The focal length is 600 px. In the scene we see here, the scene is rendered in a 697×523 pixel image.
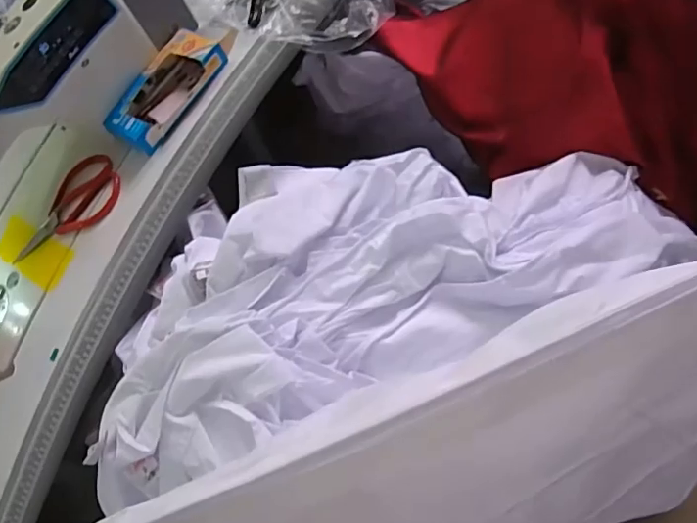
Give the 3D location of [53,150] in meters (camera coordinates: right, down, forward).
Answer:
(-0.428, -0.171, 0.792)

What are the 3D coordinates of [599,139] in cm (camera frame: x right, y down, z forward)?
(35.2, -18.3, 79.8)

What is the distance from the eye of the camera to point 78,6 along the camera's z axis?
0.618 m

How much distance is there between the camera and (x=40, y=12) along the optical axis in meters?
0.595

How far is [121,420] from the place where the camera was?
0.623 metres

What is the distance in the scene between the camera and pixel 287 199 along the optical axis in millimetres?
697

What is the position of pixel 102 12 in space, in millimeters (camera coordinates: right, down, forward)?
(-302, -309, 647)

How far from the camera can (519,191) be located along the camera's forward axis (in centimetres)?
80.1

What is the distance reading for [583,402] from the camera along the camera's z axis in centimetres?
35.9

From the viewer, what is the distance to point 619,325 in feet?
0.941

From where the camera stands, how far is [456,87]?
89.5 cm

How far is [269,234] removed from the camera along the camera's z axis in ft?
2.190
